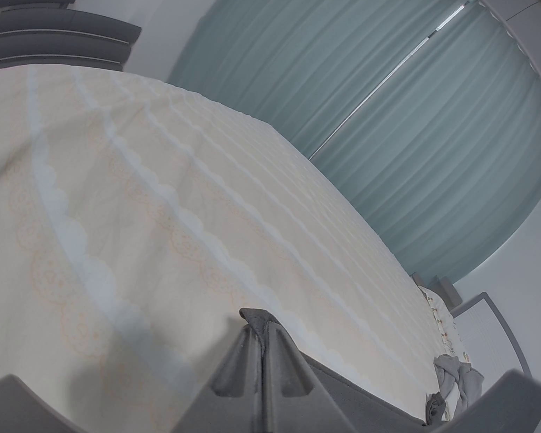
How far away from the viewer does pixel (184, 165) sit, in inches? approximately 6.9 in
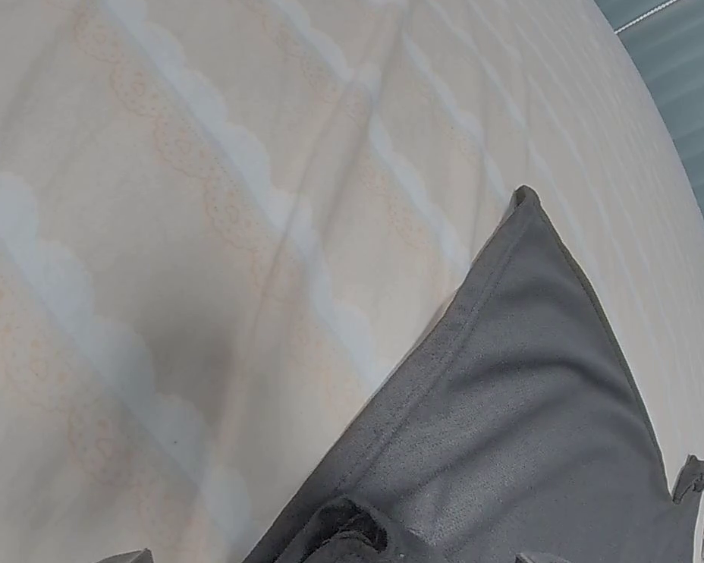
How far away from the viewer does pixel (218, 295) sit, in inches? approximately 4.8 in
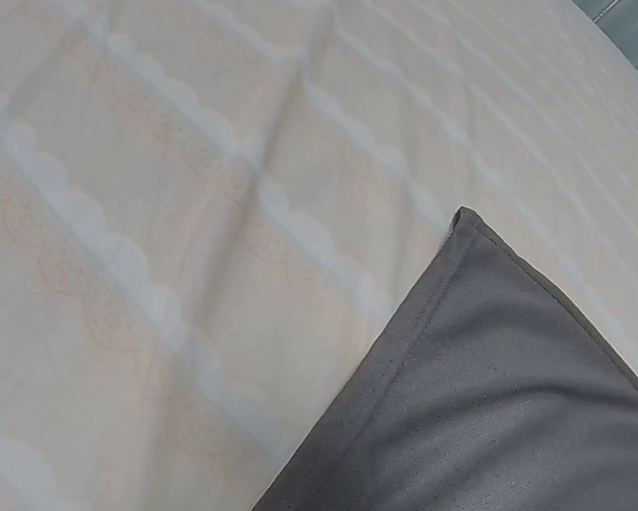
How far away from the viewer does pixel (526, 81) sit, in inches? approximately 15.2 in
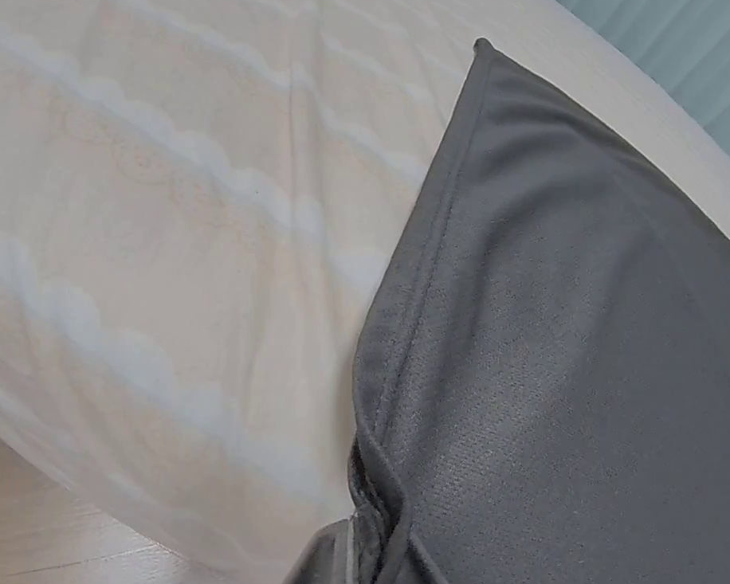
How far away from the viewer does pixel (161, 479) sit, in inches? approximately 5.2 in
